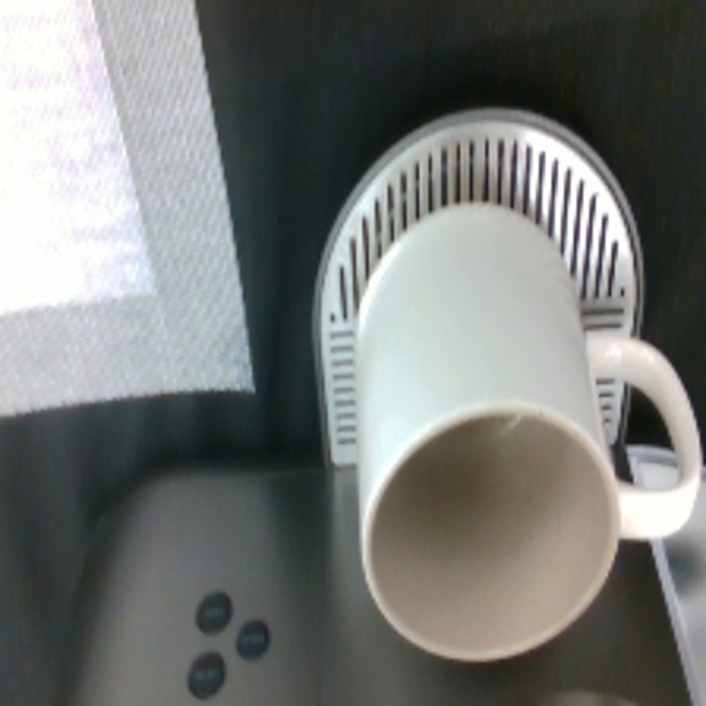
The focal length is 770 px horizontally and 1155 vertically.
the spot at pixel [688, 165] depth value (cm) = 34.8
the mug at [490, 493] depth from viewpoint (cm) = 35.6
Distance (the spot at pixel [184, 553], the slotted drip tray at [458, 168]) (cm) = 17.9
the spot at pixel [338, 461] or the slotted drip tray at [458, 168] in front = slotted drip tray at [458, 168]
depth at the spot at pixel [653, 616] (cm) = 33.7
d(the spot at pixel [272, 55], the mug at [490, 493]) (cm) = 16.2
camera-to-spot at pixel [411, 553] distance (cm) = 33.0
